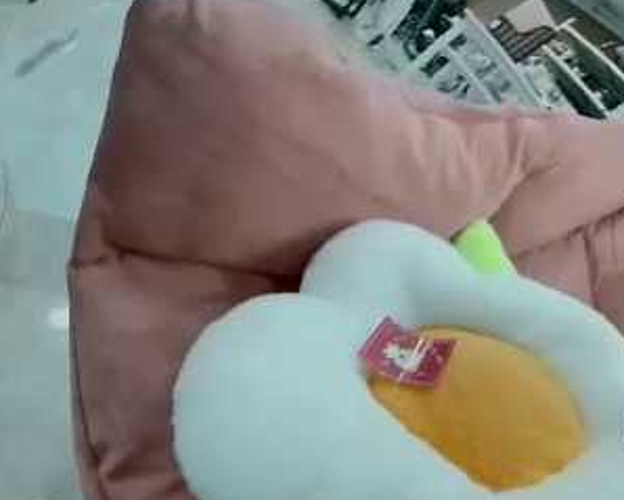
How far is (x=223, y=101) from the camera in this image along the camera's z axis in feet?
0.640

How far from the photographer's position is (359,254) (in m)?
0.219

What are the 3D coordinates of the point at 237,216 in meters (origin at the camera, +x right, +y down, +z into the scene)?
(-0.048, -0.022, 0.225)

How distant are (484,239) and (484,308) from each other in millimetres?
187

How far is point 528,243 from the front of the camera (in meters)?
0.391

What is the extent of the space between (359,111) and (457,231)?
0.616 feet

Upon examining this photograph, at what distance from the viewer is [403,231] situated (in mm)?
229

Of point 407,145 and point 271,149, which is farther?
point 407,145

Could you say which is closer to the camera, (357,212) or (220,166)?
(220,166)

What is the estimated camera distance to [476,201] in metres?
0.339

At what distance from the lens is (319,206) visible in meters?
0.243

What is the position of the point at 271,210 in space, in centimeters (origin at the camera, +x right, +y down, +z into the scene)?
(-2.7, -2.6, 23.1)

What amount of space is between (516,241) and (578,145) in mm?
160

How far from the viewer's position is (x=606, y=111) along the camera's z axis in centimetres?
245.6

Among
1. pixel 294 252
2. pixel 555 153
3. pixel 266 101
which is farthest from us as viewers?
pixel 555 153

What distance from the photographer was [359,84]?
9.21 inches

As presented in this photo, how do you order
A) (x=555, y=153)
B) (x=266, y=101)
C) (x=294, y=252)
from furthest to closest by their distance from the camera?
(x=555, y=153)
(x=294, y=252)
(x=266, y=101)

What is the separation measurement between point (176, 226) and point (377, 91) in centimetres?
17.3

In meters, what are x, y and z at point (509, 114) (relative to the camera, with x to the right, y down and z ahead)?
(0.216, -0.181, 0.344)

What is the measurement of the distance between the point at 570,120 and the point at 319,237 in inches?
14.93

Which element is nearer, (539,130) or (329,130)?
(329,130)

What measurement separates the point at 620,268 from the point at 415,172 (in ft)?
1.181

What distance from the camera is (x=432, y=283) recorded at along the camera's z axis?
20.1 cm
